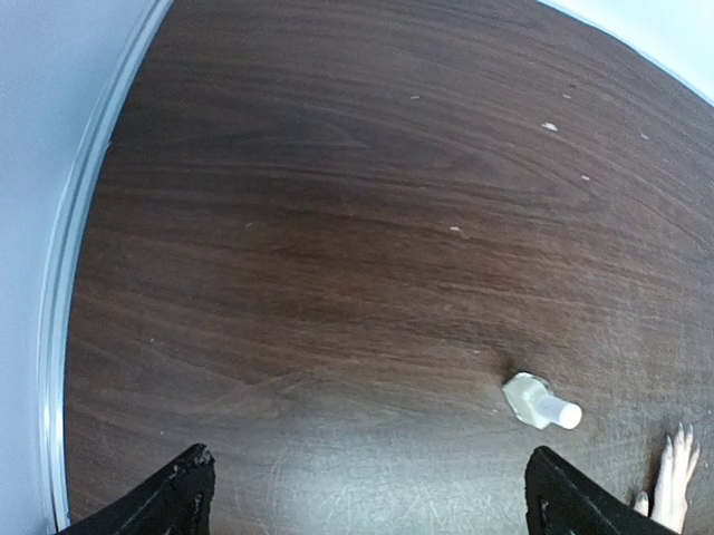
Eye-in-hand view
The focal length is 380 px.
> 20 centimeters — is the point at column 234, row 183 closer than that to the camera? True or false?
False
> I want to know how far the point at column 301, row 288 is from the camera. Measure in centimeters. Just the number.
24.7
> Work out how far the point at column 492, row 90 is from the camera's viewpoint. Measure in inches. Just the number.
11.1
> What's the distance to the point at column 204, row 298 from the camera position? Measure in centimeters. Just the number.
23.7
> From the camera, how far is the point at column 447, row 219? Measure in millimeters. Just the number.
265
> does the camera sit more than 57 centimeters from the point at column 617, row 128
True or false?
False
